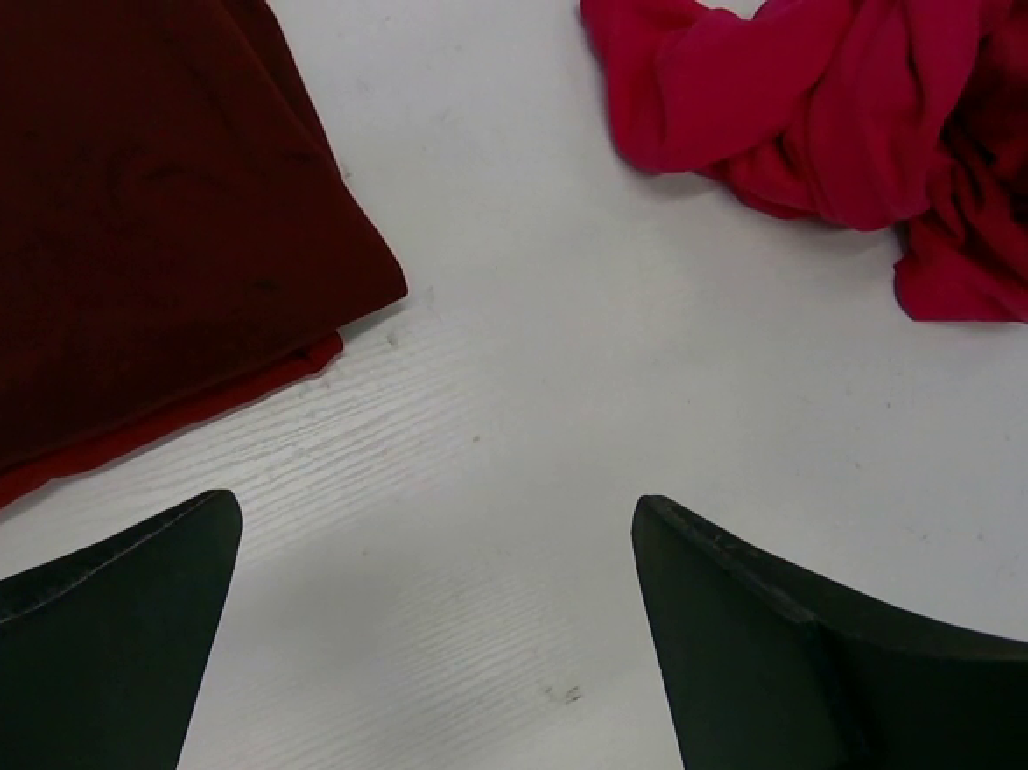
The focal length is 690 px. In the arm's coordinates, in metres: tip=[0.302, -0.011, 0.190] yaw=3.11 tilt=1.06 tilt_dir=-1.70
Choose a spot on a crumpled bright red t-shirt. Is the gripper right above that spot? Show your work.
Crumpled bright red t-shirt: at (818, 97)
Spot straight below the gripper: (385, 528)
Offset right in the image ≈ 0.188 m
Offset up in the image ≈ 0.196 m
Image right, in the arm's axes = (cos(yaw), sin(yaw)) = (cos(3.11), sin(3.11)) = (-1.000, 0.032)
Image up, in the arm's axes = (-sin(yaw), cos(yaw)) = (-0.032, -1.000)
Move = offset right × image right + offset up × image up = 0.188 × (-1.000, 0.032) + 0.196 × (-0.032, -1.000) = (-0.194, -0.190) m
Goal = tip + move = (0.302, -0.011) + (-0.194, -0.190) = (0.108, -0.201) m
Length of the move = √((-0.194)² + (-0.190)²) = 0.272 m
Lined up (within 0.02 m)? 0.272 ≥ 0.02, so no
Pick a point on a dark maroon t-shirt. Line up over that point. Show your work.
Dark maroon t-shirt: at (102, 230)
Spot straight below the gripper: (385, 528)
Offset right in the image ≈ -0.118 m
Offset up in the image ≈ 0.114 m
Image right, in the arm's axes = (cos(yaw), sin(yaw)) = (cos(3.11), sin(3.11)) = (-1.000, 0.032)
Image up, in the arm's axes = (-sin(yaw), cos(yaw)) = (-0.032, -1.000)
Move = offset right × image right + offset up × image up = -0.118 × (-1.000, 0.032) + 0.114 × (-0.032, -1.000) = (0.114, -0.118) m
Goal = tip + move = (0.302, -0.011) + (0.114, -0.118) = (0.416, -0.129) m
Length of the move = √(0.114² + (-0.118)²) = 0.164 m
Lined up before the move (within 0.02 m)? 0.164 ≥ 0.02, so no
